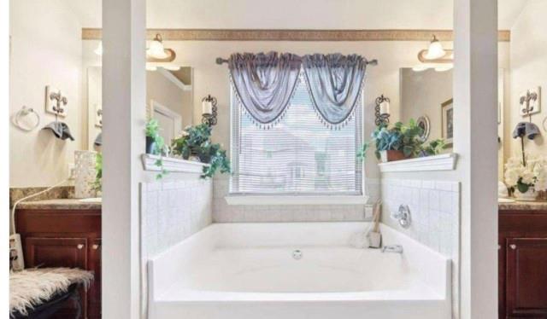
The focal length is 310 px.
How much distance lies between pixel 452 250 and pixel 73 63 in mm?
3063

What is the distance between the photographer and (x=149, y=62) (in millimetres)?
2717

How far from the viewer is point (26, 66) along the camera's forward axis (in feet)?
7.25

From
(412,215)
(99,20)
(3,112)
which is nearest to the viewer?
(3,112)

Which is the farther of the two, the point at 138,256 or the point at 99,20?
the point at 99,20

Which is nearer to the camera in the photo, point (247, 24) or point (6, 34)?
point (6, 34)

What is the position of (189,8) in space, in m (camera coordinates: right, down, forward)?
(-0.70, -1.26, 2.63)

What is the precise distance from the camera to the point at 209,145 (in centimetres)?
240

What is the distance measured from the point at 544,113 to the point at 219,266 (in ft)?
9.02

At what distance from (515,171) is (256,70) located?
212cm

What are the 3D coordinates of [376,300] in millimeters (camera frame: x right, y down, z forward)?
(490, 672, 1494)

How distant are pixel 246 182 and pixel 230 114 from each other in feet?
2.02

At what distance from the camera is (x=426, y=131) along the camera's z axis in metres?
2.69

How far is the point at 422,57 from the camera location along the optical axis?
9.11 feet

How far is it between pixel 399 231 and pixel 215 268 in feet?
4.38

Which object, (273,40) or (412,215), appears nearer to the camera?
(412,215)

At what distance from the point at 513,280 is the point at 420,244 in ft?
2.29

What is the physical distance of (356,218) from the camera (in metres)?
2.72

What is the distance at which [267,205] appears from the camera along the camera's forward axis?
8.97ft

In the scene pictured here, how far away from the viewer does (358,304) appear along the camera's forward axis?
58.7 inches

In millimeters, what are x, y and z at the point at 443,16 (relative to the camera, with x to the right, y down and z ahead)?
(1453, -1226, 2691)

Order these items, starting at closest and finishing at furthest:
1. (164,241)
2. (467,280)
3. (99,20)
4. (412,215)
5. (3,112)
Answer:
1. (3,112)
2. (467,280)
3. (164,241)
4. (412,215)
5. (99,20)

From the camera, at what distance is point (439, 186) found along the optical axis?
5.28ft
